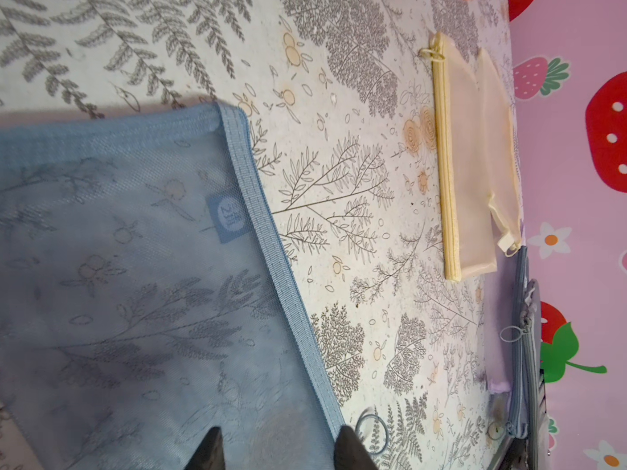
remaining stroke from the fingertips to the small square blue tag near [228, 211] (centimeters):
7.5
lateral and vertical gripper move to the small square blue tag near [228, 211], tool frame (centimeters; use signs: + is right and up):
[-2.7, 4.6]
